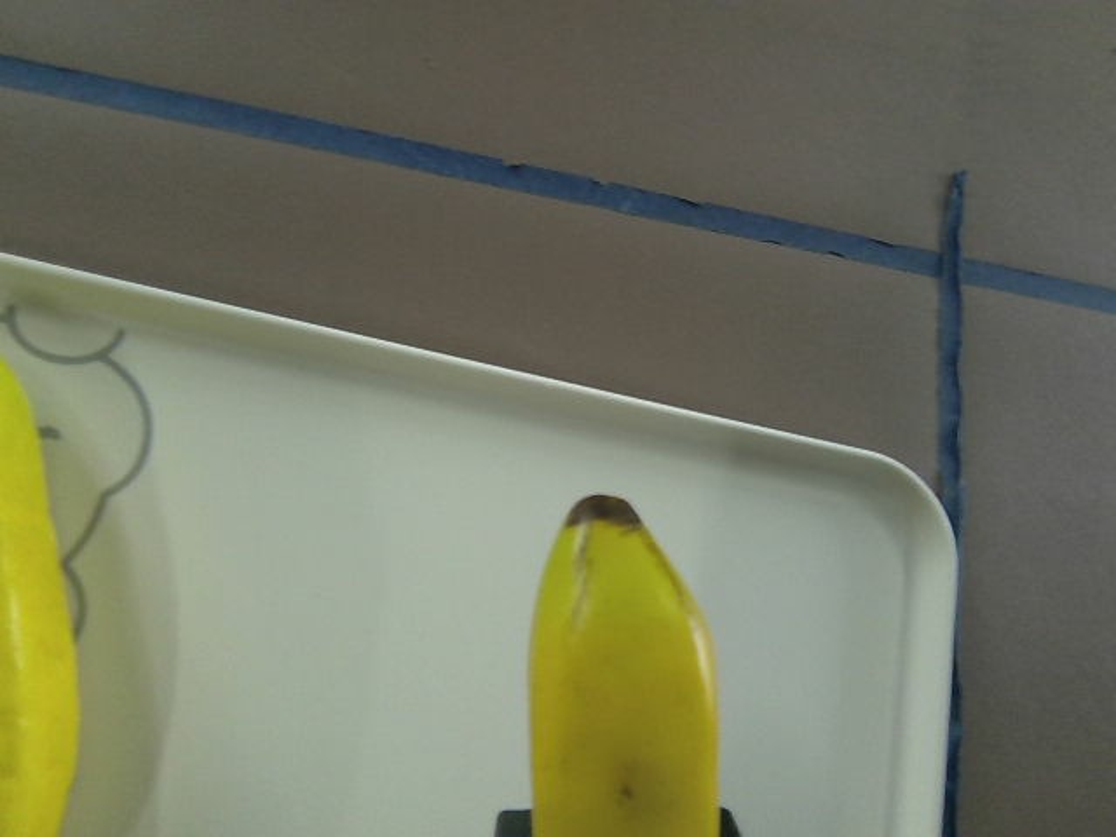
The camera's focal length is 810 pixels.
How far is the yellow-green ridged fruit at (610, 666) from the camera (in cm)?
15.1
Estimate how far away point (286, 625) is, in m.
0.23
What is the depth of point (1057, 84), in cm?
32.7
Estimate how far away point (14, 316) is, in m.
0.23
